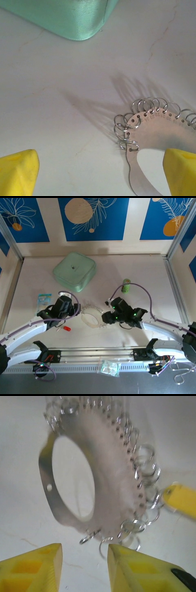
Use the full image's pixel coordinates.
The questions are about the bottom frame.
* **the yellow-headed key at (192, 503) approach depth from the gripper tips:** 5.4 cm
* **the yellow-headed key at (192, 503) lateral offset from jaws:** 9.5 cm right
